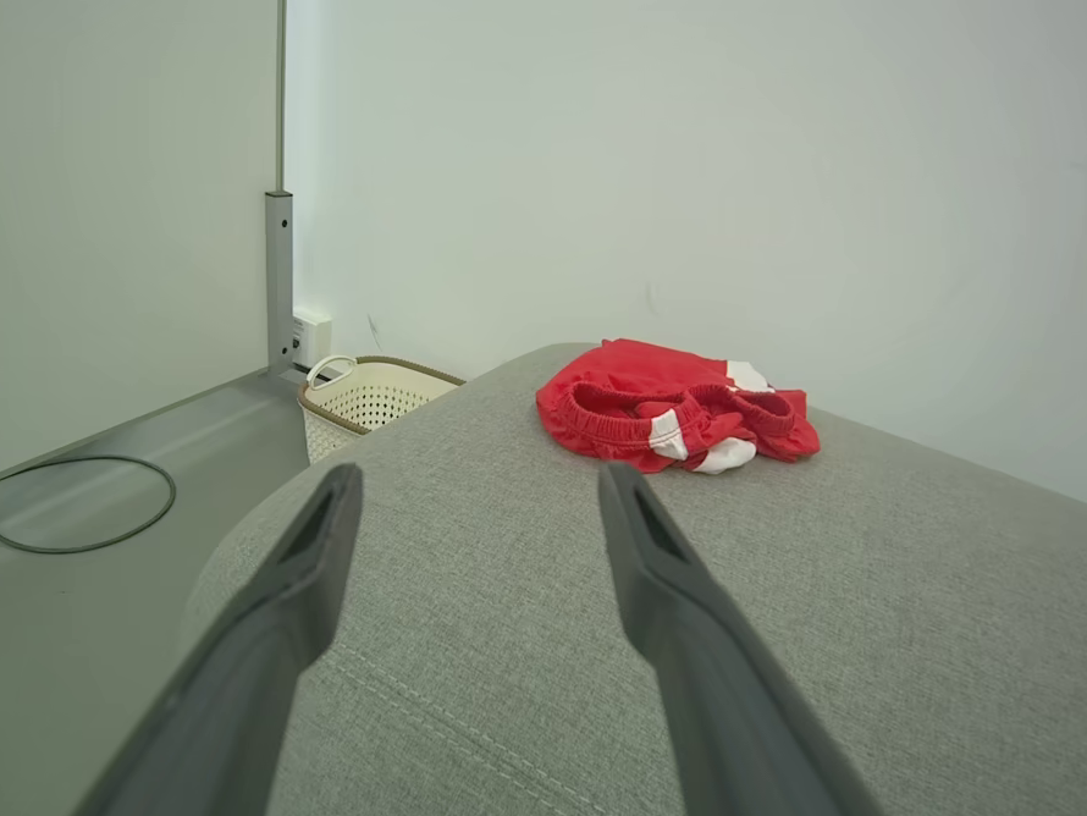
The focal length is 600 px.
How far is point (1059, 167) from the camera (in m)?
0.514
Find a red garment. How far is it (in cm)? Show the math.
Location: (654, 413)
Edge pixels: (543, 387), (818, 441)
Apparent size = sqrt((818 - 543)^2 + (441 - 387)^2) = 280 px
True size: about 19.0 cm
Depth = focal length * true size / apparent size = 600 * 19.0 / 280 = 40.7 cm
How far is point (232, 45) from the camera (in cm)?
77.1
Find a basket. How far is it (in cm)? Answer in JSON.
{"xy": [388, 386], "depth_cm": 96.0}
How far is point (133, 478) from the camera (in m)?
0.874
